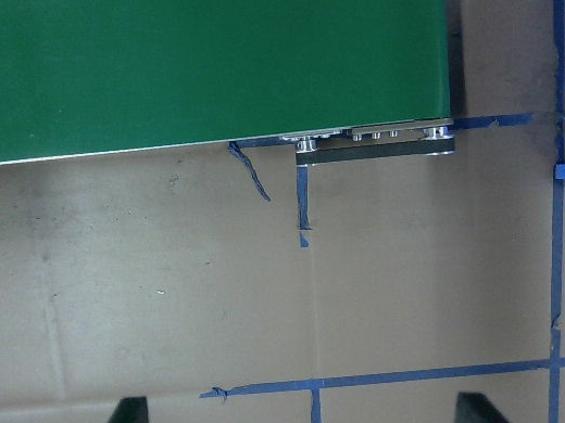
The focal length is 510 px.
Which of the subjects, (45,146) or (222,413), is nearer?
(45,146)

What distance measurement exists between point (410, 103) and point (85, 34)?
25.1cm

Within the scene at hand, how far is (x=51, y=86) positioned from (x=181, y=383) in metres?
0.296

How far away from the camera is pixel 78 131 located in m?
0.382

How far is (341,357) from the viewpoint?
49.3cm

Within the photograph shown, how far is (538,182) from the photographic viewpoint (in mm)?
481

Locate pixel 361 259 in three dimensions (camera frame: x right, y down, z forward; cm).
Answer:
(7.5, 4.6, 48.2)

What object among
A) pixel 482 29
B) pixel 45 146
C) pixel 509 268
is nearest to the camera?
pixel 45 146

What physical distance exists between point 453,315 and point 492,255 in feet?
0.223

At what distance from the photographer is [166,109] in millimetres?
385

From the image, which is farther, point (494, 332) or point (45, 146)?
point (494, 332)

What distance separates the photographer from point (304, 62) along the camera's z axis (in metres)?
0.388

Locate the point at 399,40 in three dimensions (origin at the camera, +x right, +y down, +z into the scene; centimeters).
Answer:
(8.8, -13.0, 39.0)

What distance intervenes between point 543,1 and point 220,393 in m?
0.469

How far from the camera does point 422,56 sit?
392 millimetres

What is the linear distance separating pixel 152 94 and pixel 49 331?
25.6 cm

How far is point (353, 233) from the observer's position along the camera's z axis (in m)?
0.478

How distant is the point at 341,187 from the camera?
472 mm

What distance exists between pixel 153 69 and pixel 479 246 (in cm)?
33.4

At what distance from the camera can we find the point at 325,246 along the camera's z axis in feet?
1.568

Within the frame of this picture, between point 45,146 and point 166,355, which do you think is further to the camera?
point 166,355

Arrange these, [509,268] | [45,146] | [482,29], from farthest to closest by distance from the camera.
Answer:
[509,268]
[482,29]
[45,146]

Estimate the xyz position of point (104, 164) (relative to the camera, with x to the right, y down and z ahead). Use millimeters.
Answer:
(-162, -43, 457)
